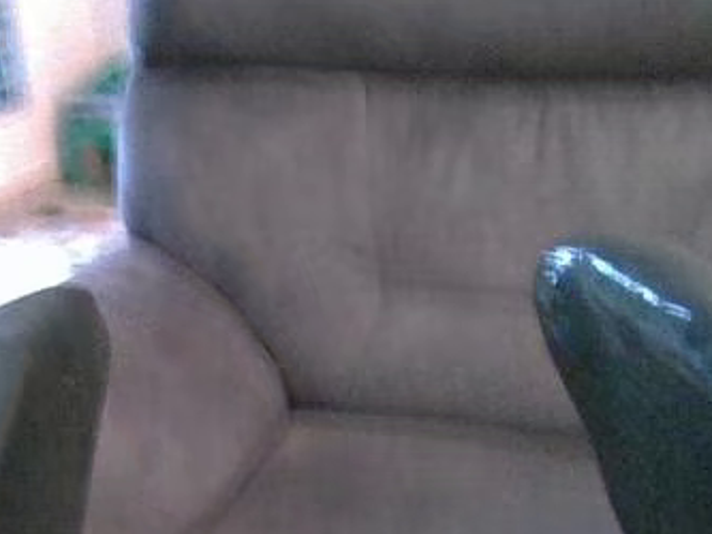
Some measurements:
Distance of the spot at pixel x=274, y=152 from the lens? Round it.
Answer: The spot at pixel x=274, y=152 sits about 83 centimetres away.
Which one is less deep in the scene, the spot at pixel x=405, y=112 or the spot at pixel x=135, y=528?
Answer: The spot at pixel x=135, y=528.
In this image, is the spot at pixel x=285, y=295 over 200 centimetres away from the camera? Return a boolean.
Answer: false
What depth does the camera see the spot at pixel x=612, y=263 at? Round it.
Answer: About 9 centimetres from the camera.
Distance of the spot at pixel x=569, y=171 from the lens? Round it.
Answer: I'd estimate 77 centimetres.
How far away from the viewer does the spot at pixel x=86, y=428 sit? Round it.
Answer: I'd say 8 centimetres.
